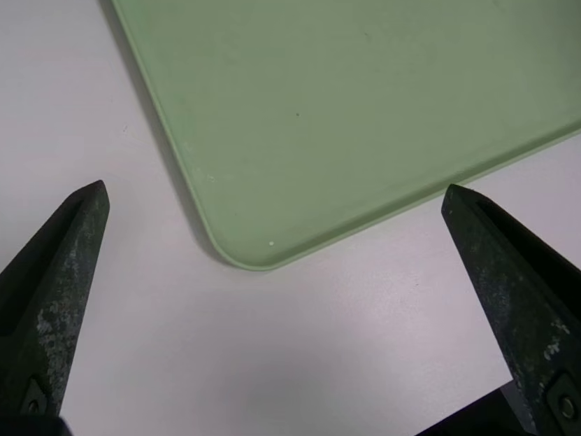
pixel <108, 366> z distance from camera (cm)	26.2
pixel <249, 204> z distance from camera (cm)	29.3
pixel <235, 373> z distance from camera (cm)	28.3
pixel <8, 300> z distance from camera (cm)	7.7
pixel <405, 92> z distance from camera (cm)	33.1
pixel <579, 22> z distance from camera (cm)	38.0
